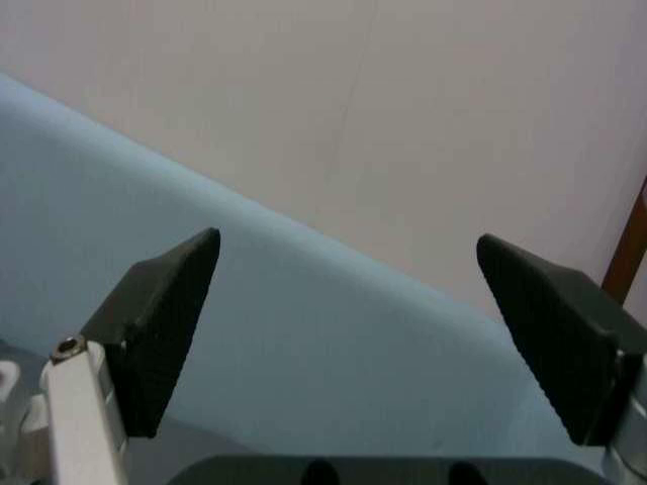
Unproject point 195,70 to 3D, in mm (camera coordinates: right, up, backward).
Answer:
(-272, 283, -704)

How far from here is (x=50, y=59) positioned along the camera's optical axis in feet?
2.216

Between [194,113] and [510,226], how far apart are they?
771 millimetres

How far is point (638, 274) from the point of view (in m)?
0.854

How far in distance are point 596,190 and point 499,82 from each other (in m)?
0.334

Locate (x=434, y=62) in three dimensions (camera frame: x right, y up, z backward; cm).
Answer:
(26.0, 31.5, -75.1)

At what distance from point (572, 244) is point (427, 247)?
386 mm

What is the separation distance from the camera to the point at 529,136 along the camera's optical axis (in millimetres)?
789

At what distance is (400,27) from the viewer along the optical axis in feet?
2.419

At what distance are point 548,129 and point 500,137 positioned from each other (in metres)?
0.124

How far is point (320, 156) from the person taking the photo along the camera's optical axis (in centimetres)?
74.6

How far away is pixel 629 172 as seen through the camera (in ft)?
2.697

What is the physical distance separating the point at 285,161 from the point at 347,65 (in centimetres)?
21.3

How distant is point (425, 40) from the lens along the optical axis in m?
0.745

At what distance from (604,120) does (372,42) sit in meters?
0.600

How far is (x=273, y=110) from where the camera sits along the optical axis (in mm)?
727

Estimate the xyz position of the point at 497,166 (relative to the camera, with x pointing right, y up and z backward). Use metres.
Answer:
(0.427, 0.142, -0.788)

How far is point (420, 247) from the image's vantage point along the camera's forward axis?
78.6 cm
